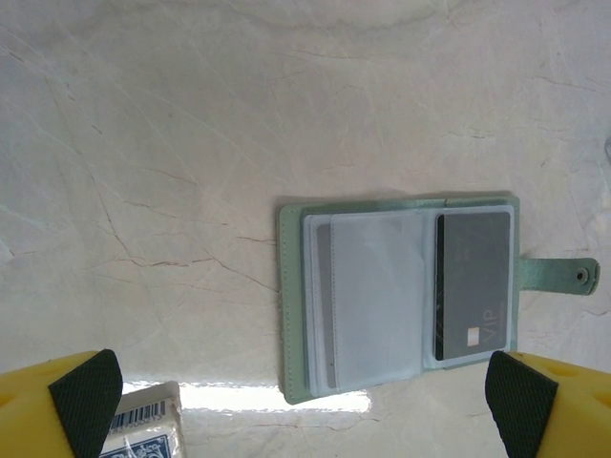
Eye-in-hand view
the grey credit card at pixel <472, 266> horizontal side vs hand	Right.
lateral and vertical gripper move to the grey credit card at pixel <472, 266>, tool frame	0.101 m to the right; 0.044 m down.
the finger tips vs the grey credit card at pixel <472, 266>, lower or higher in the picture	Lower.
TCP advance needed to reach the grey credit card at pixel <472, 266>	0.120 m.
